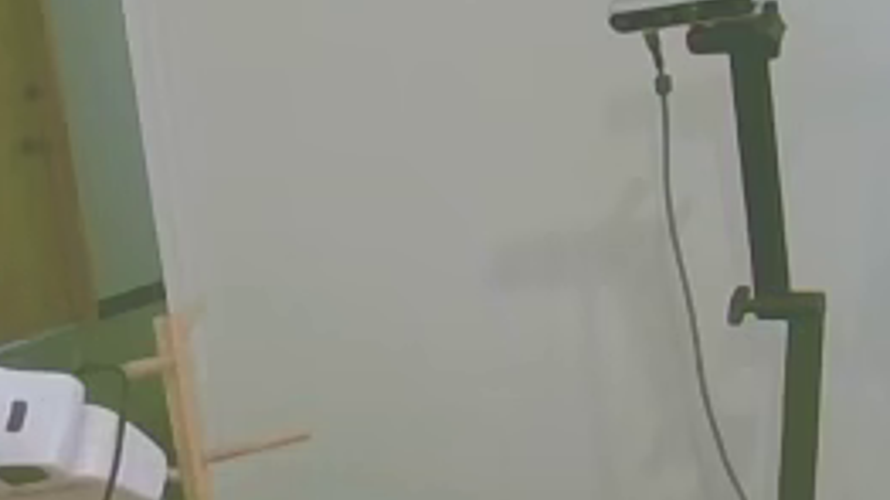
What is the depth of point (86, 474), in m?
0.81
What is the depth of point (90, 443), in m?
0.81
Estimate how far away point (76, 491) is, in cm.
85.1
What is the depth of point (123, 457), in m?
0.82
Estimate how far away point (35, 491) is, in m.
0.86
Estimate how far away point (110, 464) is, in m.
0.81
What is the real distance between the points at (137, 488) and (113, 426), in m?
0.04
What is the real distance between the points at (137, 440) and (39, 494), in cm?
8.0
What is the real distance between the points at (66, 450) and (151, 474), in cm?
7.1
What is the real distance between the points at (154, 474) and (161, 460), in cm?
1.3
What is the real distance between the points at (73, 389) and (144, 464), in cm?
6.9
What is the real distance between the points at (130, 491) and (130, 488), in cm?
0.5
